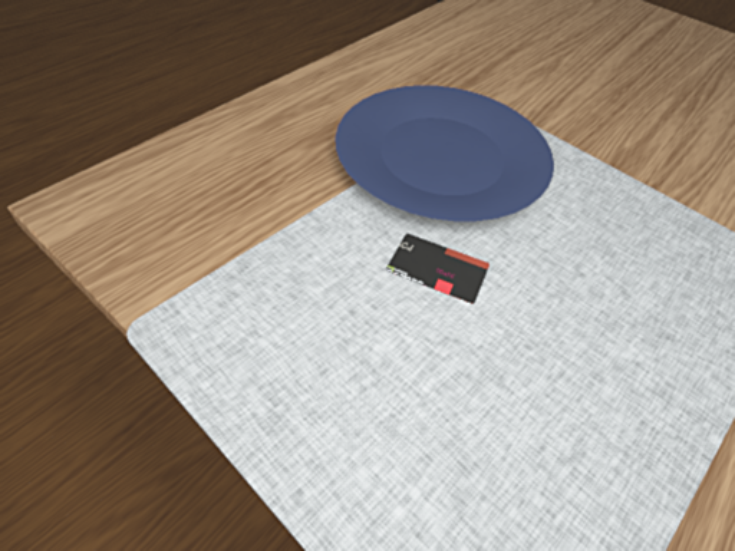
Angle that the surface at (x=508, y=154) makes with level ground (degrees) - 17°
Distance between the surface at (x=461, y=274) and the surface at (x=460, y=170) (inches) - 5.8 inches
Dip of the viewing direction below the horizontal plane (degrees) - 51°
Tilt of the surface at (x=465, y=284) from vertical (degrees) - 90°
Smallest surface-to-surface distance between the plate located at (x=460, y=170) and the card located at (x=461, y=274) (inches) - 0.8 inches
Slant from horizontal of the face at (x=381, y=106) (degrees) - 13°
